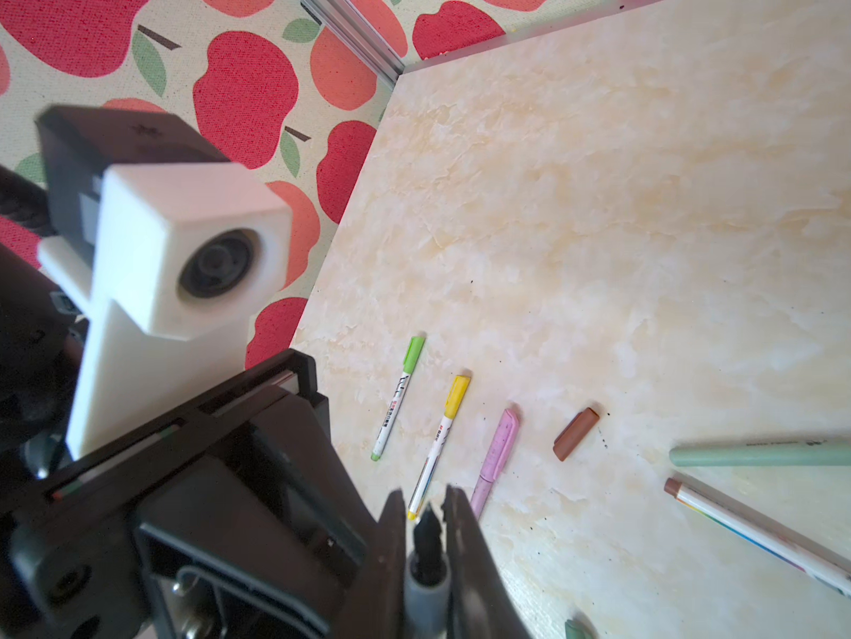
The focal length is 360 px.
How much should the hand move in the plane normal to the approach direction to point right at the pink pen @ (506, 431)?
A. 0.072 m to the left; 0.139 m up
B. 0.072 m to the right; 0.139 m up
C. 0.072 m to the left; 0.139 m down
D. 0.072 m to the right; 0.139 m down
D.
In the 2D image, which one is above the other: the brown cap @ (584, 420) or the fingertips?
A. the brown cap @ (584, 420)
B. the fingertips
A.
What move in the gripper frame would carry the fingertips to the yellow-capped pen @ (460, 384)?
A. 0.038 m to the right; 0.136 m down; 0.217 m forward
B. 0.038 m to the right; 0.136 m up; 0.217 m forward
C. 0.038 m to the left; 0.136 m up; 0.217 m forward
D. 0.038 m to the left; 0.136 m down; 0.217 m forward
A.
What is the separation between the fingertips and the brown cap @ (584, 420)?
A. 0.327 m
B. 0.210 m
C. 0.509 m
B.
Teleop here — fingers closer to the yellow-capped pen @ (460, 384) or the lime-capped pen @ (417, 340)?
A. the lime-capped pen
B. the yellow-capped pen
B.
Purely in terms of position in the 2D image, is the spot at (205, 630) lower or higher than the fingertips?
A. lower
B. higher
A.
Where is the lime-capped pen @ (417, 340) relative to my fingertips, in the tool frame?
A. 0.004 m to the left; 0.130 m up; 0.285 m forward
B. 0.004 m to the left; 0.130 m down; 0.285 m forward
B.
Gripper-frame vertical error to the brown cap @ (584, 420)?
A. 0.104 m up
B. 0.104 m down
B.
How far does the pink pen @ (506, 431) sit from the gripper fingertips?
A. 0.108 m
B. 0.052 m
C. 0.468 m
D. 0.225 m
D.
